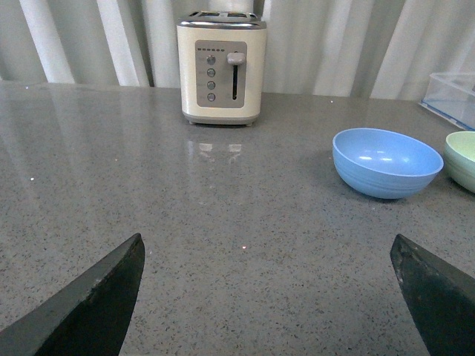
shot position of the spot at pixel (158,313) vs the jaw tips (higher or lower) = lower
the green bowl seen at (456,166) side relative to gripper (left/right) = right
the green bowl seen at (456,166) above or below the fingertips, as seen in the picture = above
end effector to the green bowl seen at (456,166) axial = 11in
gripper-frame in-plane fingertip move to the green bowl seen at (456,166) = right: 12in and down: 5in
